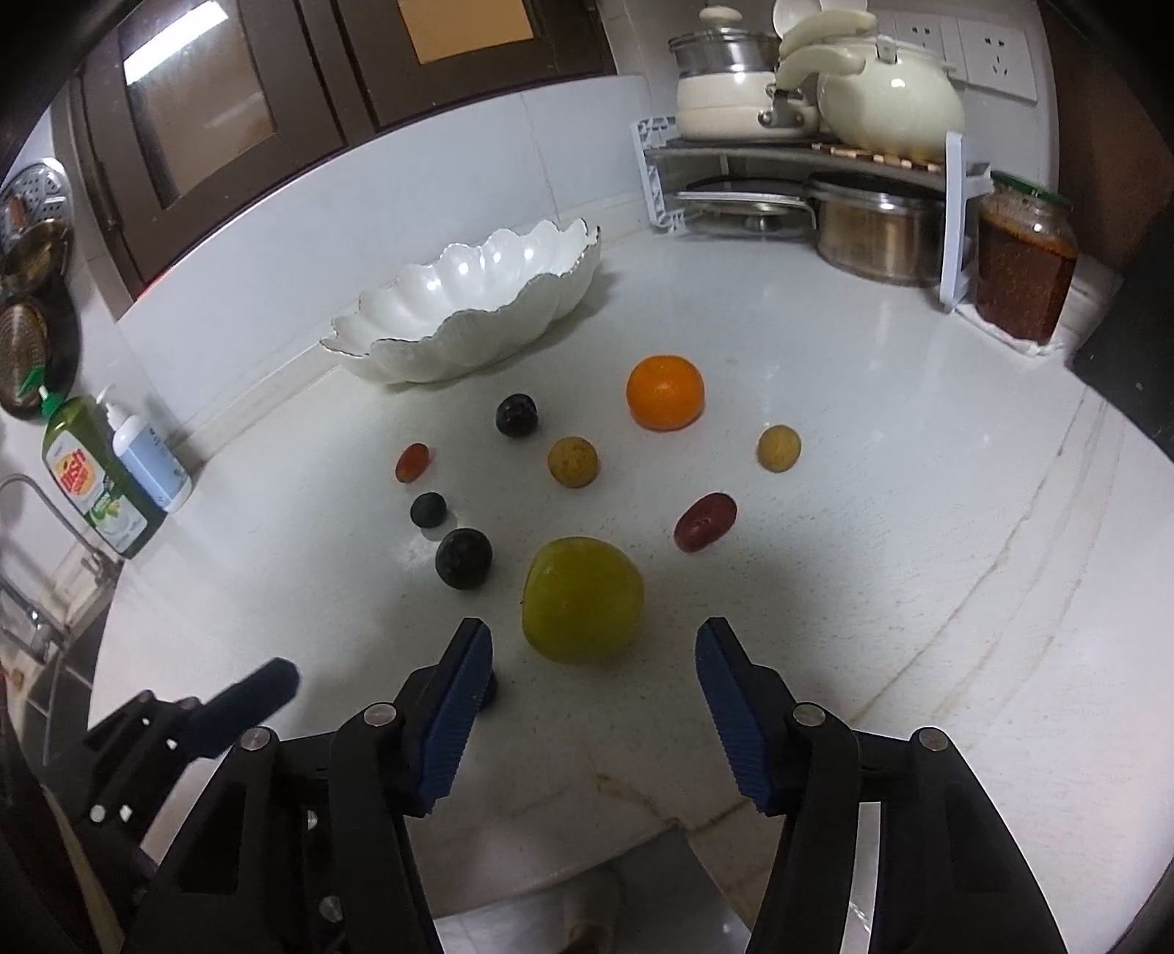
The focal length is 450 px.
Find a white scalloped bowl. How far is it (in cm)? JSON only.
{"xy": [462, 312], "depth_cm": 27.7}
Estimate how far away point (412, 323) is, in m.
0.456
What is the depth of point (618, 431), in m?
0.264
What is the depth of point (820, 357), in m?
0.274
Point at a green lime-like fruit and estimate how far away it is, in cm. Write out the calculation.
Pixel: (585, 591)
Endpoints: (582, 537), (582, 663)
Span in pixels = 663 - 537 = 126 px
True span ≈ 4.5 cm
Distance from the camera = focal length * true span / span in pixels = 450 * 4.5 / 126 = 16.1 cm
